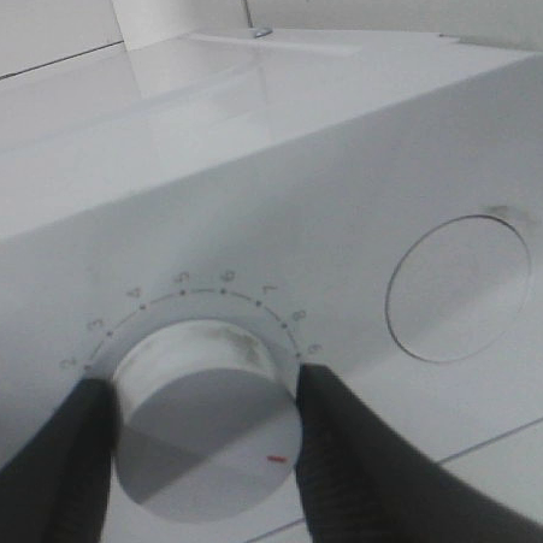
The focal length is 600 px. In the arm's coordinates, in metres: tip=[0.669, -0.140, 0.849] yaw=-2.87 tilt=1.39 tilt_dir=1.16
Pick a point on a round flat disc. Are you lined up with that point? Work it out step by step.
Round flat disc: at (460, 289)
Going straight down, the gripper lands at: (190, 417)
Error right in the picture ~ -0.009 m, after correcting for the viewing angle (in raw pixels, the point is right of the landing spot)
Error up in the picture ~ -0.003 m
Picture right, in the arm's axes = (cos(yaw), sin(yaw)) = (cos(-2.87), sin(-2.87)) = (-0.963, -0.268)
Picture up, in the arm's axes = (-sin(yaw), cos(yaw)) = (0.268, -0.963)
Move = error right * picture right + error up * picture up = -0.009 * (-0.963, -0.268) + (-0.003) * (0.268, -0.963) = (0.008, 0.005) m
Target = tip + move = (0.669, -0.140) + (0.008, 0.005) = (0.677, -0.135) m
Distance to move = sqrt(0.008**2 + 0.005**2) = 0.009 m
Lined up (within 0.02 m)? 0.009 < 0.02, so yes
